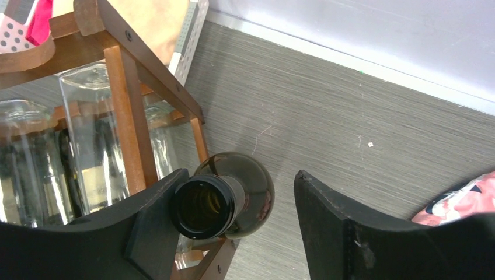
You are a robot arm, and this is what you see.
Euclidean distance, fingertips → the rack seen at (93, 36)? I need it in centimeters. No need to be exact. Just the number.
12
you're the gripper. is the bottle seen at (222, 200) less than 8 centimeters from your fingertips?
Yes
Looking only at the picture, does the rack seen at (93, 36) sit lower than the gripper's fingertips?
No
